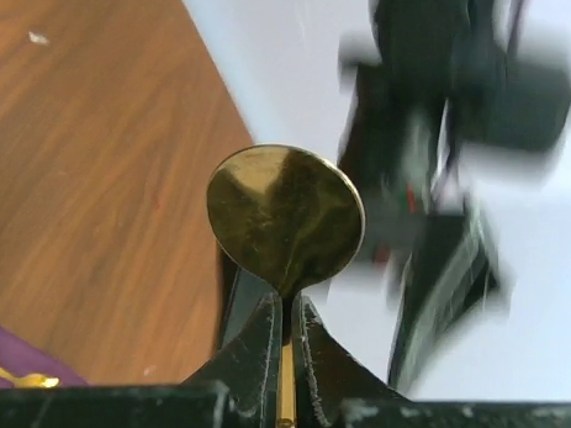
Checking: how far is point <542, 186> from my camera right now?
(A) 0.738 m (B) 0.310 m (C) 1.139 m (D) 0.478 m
(A) 0.738 m
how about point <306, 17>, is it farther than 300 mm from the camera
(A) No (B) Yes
(B) Yes
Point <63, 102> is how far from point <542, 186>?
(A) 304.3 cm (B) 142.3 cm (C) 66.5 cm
(C) 66.5 cm
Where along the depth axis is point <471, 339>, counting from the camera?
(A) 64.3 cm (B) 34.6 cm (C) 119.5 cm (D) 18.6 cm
(A) 64.3 cm
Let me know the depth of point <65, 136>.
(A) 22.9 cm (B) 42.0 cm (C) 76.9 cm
(B) 42.0 cm
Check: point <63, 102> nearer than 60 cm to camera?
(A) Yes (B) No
(A) Yes
